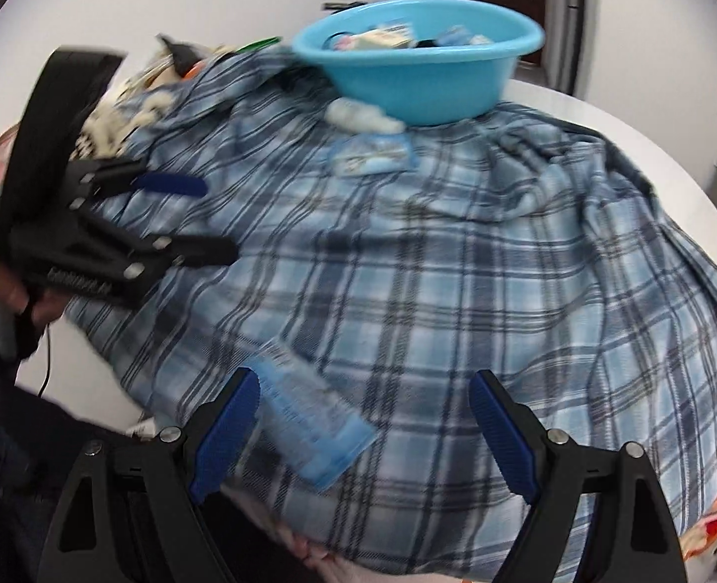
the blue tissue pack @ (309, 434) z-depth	13 centimeters
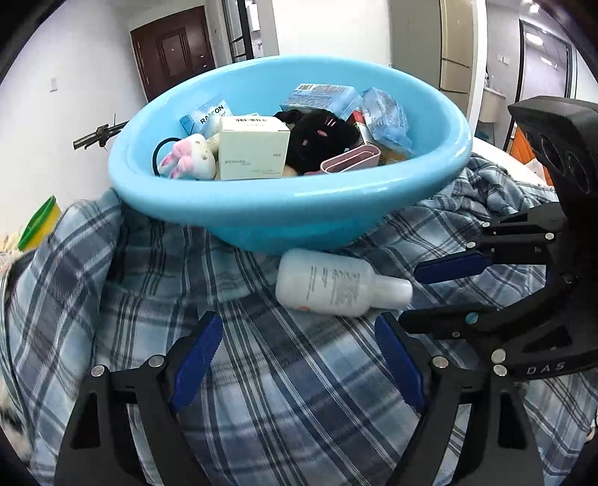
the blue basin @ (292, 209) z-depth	8 centimeters
